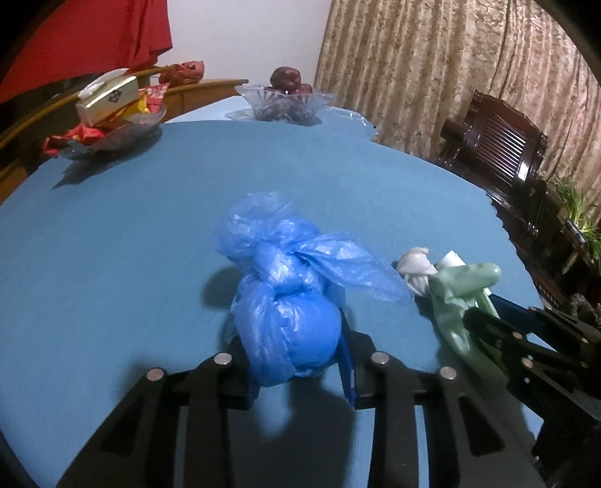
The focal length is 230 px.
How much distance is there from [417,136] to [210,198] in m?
2.09

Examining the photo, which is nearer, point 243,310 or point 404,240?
point 243,310

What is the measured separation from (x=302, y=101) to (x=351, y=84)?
1898 millimetres

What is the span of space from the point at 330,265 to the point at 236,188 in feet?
0.67

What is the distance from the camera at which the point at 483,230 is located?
29.2 cm

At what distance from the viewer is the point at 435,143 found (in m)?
1.61

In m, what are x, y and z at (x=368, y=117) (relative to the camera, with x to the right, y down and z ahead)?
(0.641, -1.314, 1.843)

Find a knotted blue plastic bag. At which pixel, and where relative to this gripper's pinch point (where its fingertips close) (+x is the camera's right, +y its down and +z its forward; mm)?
(286,299), offset (-5, -18, -44)

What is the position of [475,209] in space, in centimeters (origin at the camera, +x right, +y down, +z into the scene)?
(32.7, -8.7, 33.5)

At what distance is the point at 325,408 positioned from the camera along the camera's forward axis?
11.2 centimetres

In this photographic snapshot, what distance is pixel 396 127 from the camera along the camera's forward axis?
5.729ft

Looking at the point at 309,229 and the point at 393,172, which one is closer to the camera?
the point at 309,229

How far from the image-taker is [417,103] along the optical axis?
149.6 cm

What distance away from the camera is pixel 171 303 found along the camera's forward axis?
145 mm

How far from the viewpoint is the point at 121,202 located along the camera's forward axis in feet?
0.71

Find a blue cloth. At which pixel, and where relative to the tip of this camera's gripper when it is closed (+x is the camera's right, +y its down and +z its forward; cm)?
[112,243], offset (-18.8, -4.7, 4.2)

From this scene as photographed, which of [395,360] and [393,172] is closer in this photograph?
[395,360]

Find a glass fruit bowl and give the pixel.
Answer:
(287, 98)

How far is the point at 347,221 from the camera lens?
0.788ft

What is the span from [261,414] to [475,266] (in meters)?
0.18
